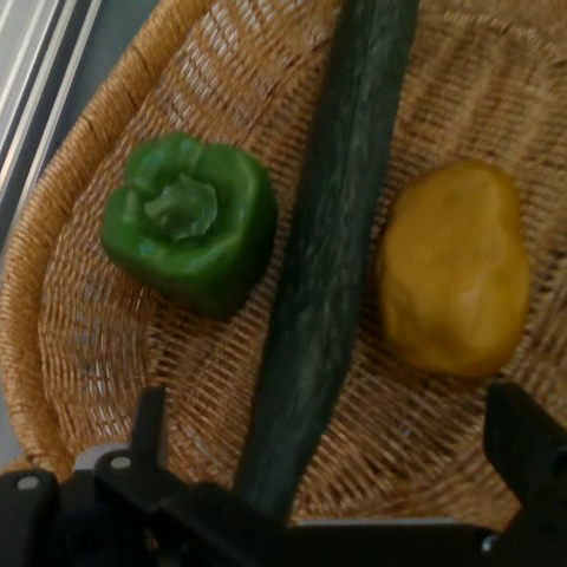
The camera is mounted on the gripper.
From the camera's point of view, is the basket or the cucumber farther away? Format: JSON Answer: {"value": "basket"}
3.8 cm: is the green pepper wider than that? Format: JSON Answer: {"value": true}
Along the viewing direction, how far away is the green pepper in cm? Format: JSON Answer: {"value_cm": 29.9}
